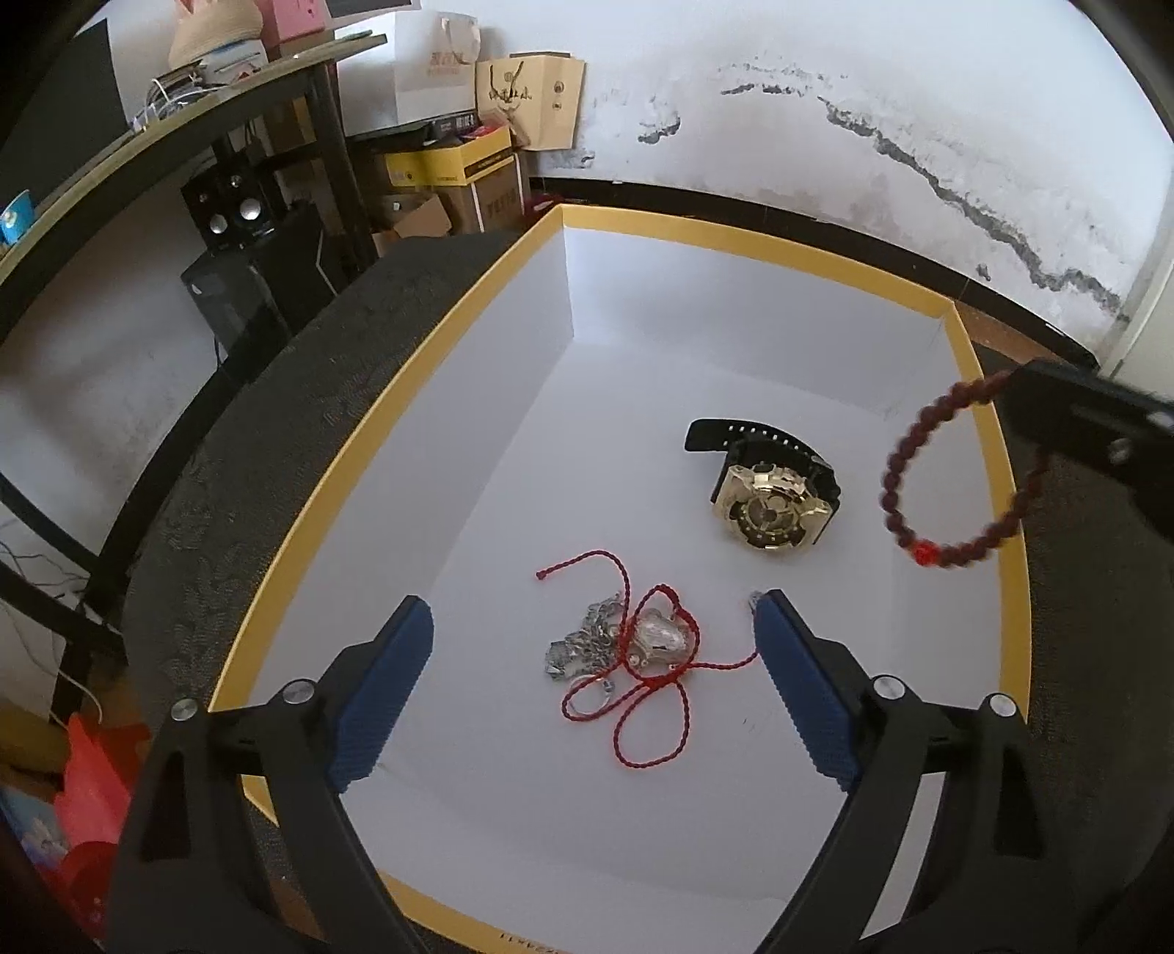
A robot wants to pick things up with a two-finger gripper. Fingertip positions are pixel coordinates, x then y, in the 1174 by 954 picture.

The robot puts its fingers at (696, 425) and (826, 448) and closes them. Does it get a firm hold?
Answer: No

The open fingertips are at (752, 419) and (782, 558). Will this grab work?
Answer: Yes

